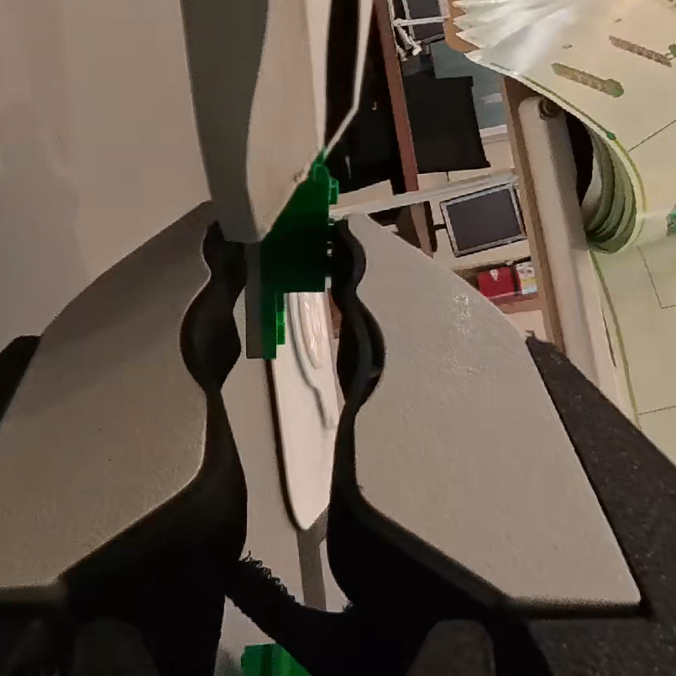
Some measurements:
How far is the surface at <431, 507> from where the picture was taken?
That's 7.4 cm.
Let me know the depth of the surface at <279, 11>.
Estimated at 8.1 cm.
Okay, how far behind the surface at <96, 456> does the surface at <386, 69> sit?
The gap is 158.4 cm.
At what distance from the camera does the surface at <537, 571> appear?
That's 6.9 cm.
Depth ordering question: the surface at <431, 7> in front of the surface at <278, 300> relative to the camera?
no
